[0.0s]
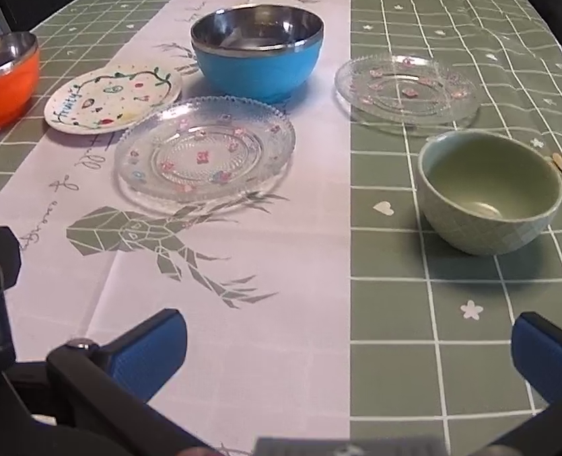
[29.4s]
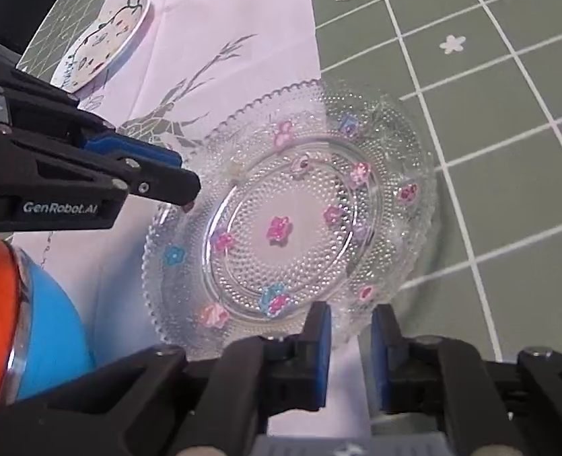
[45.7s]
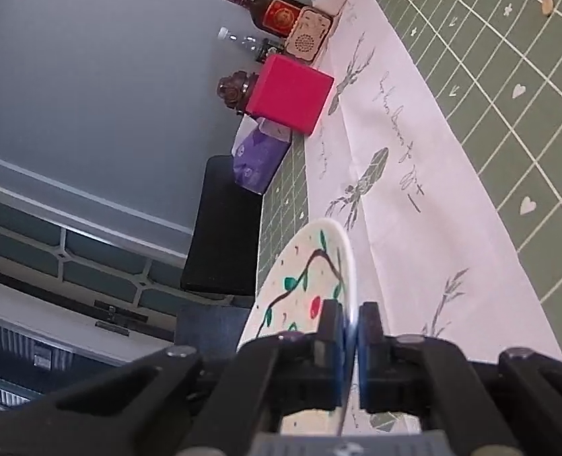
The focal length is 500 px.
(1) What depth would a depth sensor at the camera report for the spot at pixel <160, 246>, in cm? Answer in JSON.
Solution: {"estimate_cm": 160.4}
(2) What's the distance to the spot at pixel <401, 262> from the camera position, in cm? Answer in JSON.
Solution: {"estimate_cm": 45.7}
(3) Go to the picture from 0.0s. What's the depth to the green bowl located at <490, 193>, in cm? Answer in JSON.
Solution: {"estimate_cm": 33.5}
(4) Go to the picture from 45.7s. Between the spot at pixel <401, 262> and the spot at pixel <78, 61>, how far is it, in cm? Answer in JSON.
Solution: {"estimate_cm": 109.0}
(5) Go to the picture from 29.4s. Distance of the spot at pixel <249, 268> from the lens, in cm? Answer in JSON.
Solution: {"estimate_cm": 20.1}
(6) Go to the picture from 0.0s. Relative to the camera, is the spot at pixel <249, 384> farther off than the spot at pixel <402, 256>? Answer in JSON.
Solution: {"estimate": false}
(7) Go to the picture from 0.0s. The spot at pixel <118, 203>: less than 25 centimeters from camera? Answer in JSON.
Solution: {"estimate": false}
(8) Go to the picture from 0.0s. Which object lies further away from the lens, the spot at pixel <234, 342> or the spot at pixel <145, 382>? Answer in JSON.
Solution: {"estimate": "spot at pixel <234, 342>"}
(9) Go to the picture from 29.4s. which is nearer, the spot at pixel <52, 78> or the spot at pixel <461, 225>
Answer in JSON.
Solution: {"estimate": "spot at pixel <461, 225>"}
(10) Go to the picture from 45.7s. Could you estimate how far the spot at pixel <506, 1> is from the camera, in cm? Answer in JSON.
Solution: {"estimate_cm": 40.4}
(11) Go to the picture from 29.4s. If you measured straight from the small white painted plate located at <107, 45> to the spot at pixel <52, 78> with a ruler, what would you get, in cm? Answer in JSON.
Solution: {"estimate_cm": 8.2}
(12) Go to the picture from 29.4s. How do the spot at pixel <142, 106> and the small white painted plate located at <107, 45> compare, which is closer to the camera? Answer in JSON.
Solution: {"estimate": "spot at pixel <142, 106>"}
